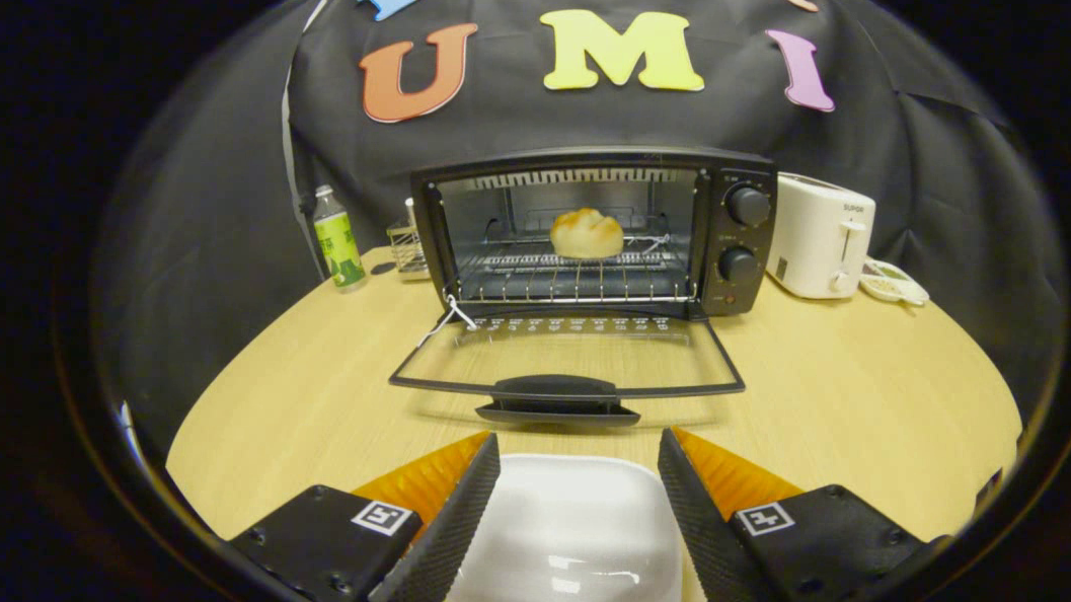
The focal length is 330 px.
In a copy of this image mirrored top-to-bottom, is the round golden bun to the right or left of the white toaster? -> Left
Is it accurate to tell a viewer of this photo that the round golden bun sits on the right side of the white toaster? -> No
